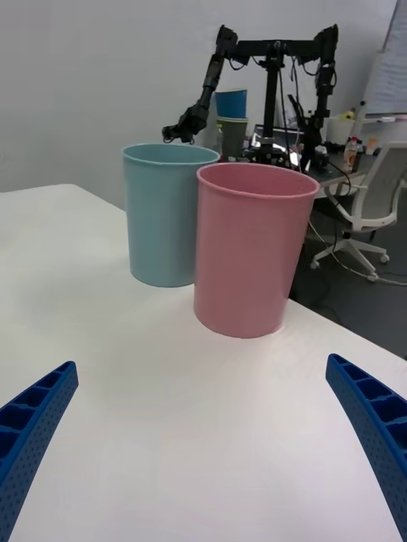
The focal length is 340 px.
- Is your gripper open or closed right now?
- Open
- How far away from the viewer does the light blue bin near (165, 216) sit?
- 0.5 metres
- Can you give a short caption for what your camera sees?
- Two colorful bins side by side
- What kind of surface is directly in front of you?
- A smooth white tabletop
